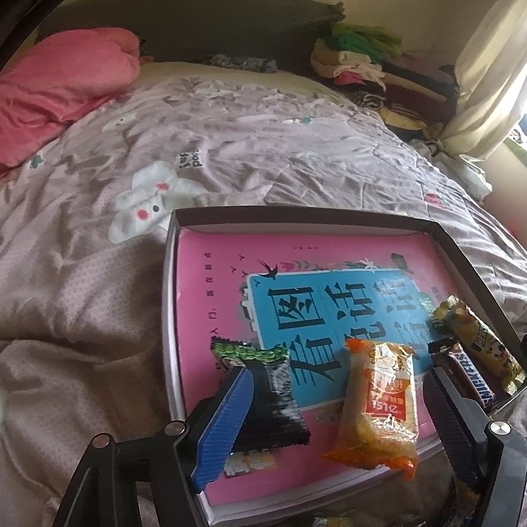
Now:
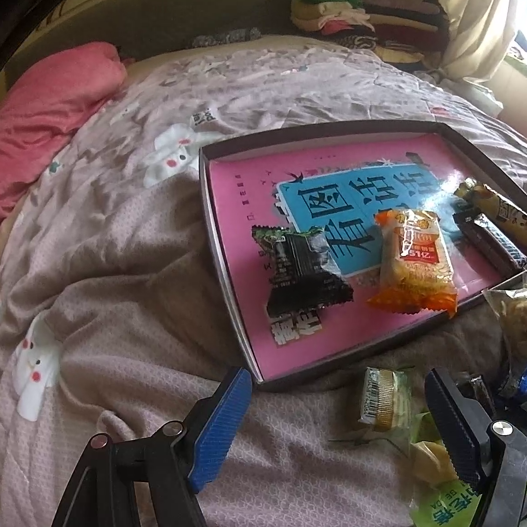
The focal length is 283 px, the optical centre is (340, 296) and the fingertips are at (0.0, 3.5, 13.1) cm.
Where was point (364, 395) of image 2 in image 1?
out of view
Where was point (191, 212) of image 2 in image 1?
[151, 291]
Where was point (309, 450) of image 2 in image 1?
out of view
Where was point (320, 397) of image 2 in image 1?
out of view
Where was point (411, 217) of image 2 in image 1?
[384, 352]
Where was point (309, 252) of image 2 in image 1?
[270, 390]
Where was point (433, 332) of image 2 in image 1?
[387, 481]
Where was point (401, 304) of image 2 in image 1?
[358, 462]
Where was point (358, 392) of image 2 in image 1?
out of view
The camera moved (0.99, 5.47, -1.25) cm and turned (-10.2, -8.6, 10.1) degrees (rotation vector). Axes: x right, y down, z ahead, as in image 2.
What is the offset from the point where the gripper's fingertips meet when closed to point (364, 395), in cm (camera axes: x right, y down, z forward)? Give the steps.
Same point in image 1: out of view, so can't triangulate
Estimated depth: about 13.4 cm
Right of the camera: about 1.2 cm
Down from the camera: about 4.9 cm
From the fingertips = (right, down, depth) - fingertips = (1.2, 4.9, 13.4) - (0.0, 3.5, 13.1) = (1.2, 1.4, 0.3) cm
Between the fingers? maybe
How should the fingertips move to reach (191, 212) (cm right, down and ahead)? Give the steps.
Same point in image 1: (151, 291)
Lens distortion: too large to triangulate
Estimated depth: about 19.7 cm
Right of the camera: about -11.9 cm
Down from the camera: about -6.8 cm
From the fingertips = (right, down, depth) - fingertips = (-11.9, -6.8, 19.7) - (0.0, 3.5, 13.1) = (-11.9, -10.3, 6.6) cm
Between the fingers? no
